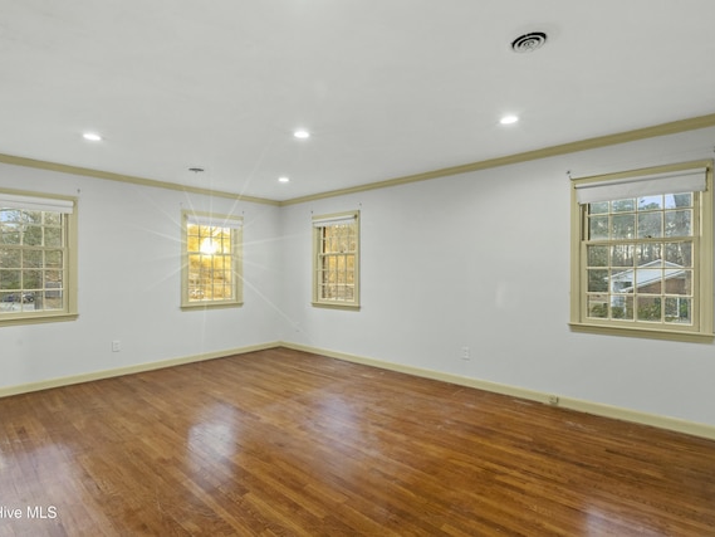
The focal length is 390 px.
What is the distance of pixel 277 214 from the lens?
6.84m

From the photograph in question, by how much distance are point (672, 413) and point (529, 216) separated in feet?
6.91

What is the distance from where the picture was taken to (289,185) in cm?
561

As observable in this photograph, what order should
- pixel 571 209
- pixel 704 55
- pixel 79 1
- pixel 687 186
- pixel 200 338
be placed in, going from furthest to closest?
pixel 200 338
pixel 571 209
pixel 687 186
pixel 704 55
pixel 79 1

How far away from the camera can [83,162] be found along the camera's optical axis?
4.36 metres

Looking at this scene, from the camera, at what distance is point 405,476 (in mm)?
2581

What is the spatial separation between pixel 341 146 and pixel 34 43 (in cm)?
243

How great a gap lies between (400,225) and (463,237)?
3.04ft

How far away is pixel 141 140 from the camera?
362cm

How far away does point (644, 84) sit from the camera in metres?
2.68

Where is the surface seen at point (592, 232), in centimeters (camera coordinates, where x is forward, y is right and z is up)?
(389, 228, 35)

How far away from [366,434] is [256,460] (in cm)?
91

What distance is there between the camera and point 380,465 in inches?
107

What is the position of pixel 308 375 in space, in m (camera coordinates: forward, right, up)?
(5.01, -0.64, -1.37)

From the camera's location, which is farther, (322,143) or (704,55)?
(322,143)

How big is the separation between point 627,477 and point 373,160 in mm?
3517

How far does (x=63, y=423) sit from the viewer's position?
3.36 m

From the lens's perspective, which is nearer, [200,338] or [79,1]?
[79,1]

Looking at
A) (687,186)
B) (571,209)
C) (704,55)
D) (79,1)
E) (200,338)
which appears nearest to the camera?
(79,1)

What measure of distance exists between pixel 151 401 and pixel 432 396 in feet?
9.59

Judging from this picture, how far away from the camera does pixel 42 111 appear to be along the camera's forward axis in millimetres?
2938

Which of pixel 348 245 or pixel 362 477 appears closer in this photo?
pixel 362 477

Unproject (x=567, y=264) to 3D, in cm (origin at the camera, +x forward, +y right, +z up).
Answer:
(394, 206, 4)
